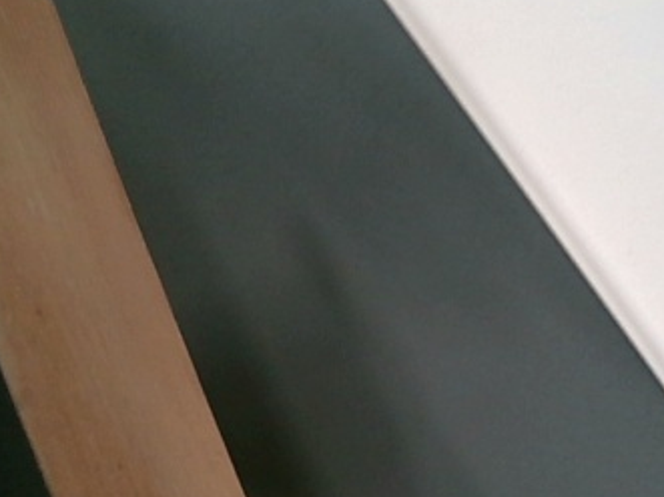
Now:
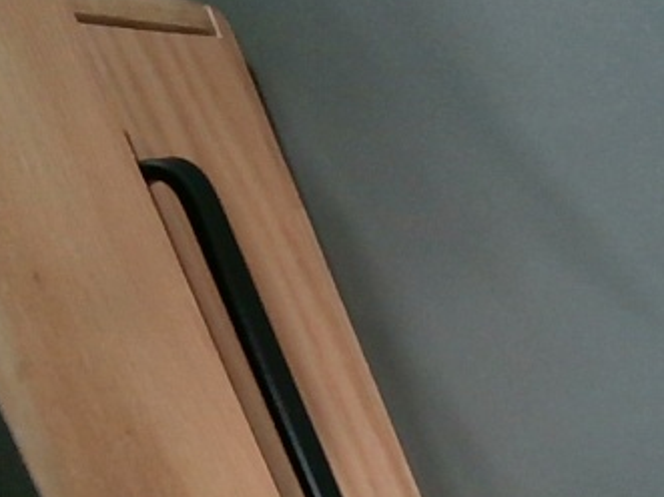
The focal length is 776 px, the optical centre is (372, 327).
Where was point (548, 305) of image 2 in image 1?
[311, 434]
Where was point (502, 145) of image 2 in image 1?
[267, 296]
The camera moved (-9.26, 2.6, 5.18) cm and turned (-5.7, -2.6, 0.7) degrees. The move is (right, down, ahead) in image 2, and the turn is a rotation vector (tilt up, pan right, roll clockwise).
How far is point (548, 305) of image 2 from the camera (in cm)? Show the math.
In image 1: (311, 434)
Lens distortion: small
Without the rotation = (311, 434) rotated by (5.7, 2.6, -0.7) degrees = (348, 356)
Shift in x = 348 - 548 = -200 px
Pixels from centre = 348 - 372 = -24 px
Depth = (focal length * move right - pixels from centre * move ahead) / shift = (776 * (-9.26) - (-24) * 5.18) / (-200) = (-7185.76 - (-124.32)) / (-200) = -7061.44 / (-200) = 35.3 cm
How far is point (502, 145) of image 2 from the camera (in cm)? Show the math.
In image 1: (267, 296)
Lens distortion: small
Without the rotation = (267, 296) rotated by (5.7, 2.6, -0.7) degrees = (301, 220)
Shift in x = 301 - 502 = -201 px
Pixels from centre = 301 - 372 = -71 px
Depth = (focal length * move right - pixels from centre * move ahead) / shift = (776 * (-9.26) - (-71) * 5.18) / (-201) = (-7185.76 - (-367.78)) / (-201) = -6817.98 / (-201) = 33.9 cm
